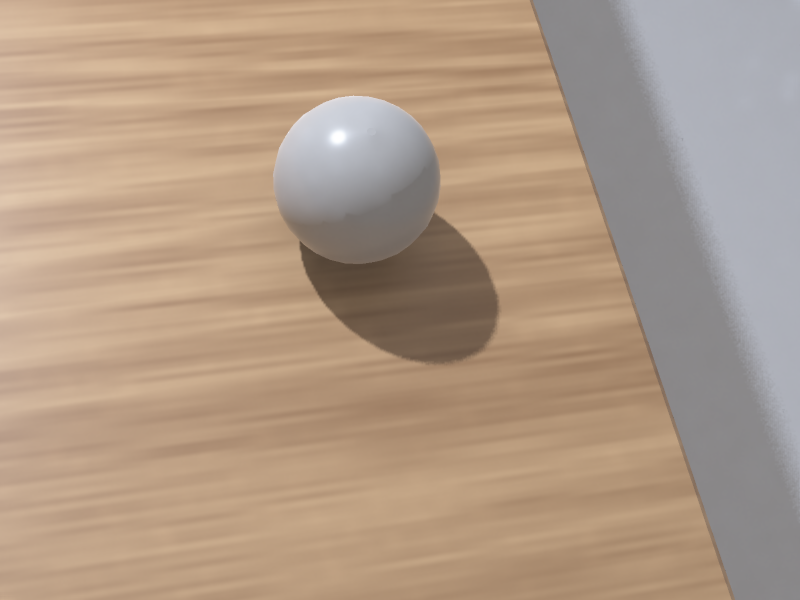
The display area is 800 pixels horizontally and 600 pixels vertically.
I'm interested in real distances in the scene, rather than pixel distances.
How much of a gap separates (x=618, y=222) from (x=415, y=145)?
88.4 cm

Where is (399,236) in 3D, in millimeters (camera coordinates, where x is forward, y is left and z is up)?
(388, 0, 16)

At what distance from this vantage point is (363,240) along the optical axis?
1.262 ft

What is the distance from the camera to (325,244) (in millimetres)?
388

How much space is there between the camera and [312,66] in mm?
441

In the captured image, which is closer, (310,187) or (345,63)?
(310,187)

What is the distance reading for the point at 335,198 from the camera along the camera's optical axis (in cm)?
37.8

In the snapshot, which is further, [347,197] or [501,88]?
[501,88]

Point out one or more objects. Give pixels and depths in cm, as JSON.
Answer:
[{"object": "ball", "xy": [357, 179], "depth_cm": 37.7}]

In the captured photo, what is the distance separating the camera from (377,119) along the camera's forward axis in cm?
38.3

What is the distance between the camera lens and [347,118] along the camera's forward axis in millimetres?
382

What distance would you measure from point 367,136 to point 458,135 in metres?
0.064

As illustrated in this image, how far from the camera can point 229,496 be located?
1.223ft

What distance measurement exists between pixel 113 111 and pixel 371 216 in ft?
0.285

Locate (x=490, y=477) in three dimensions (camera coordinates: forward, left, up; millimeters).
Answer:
(388, -23, -44)

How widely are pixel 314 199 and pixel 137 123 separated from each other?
0.223 ft

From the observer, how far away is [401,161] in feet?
1.248
